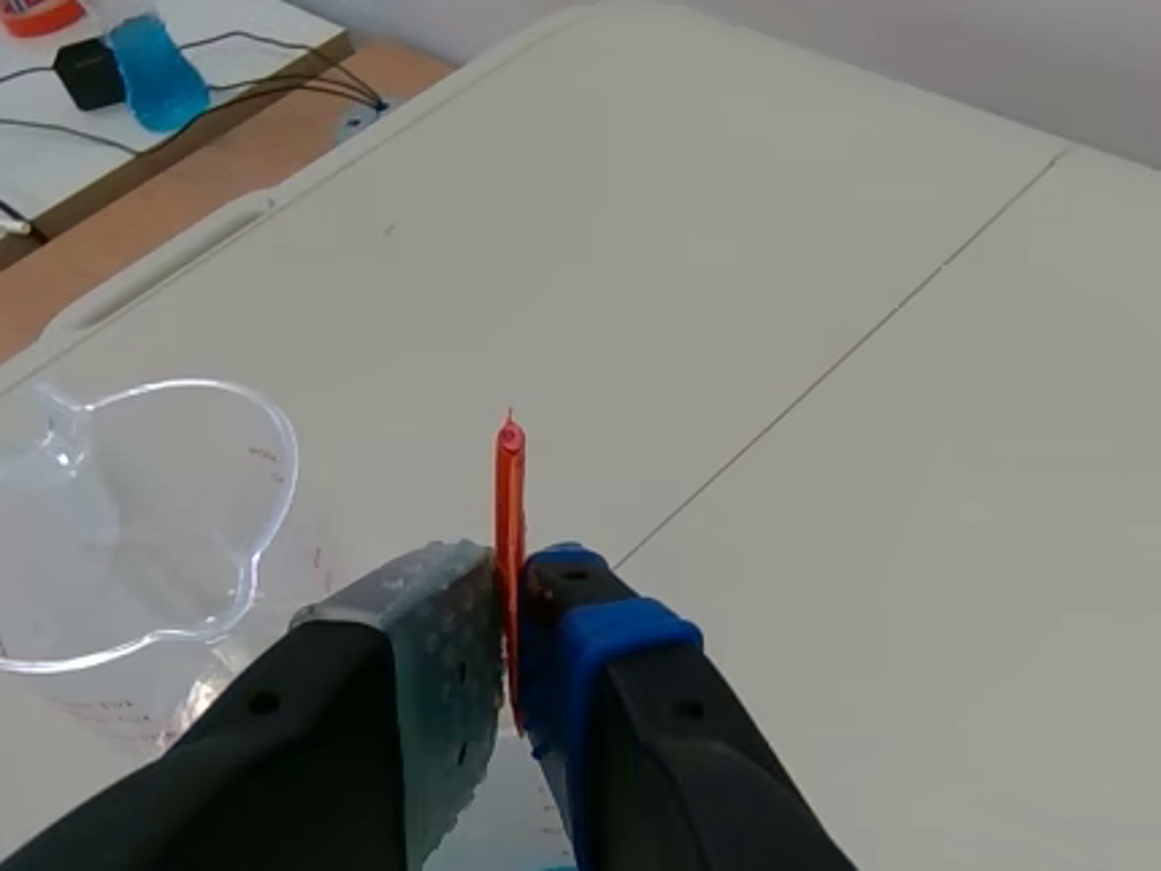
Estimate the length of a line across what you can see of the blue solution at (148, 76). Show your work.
Physical size ≈ 5.7 cm
Opposite edges: (128, 90), (182, 54)
Size in pixels = √((182 − 128)² + (90 − 54)²) = 65 px
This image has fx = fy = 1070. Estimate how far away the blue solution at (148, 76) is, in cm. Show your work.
Depth = focal length × physical size ÷ size in pixels = 1070 × 5.7 ÷ 65 = 93.8 cm
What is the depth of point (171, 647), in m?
0.239
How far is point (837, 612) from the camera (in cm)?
32.1
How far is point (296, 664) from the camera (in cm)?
9.6
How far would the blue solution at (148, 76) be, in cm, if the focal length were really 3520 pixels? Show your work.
Depth = focal length × physical size ÷ size in pixels = 3520 × 5.7 ÷ 65 = 308.7 cm
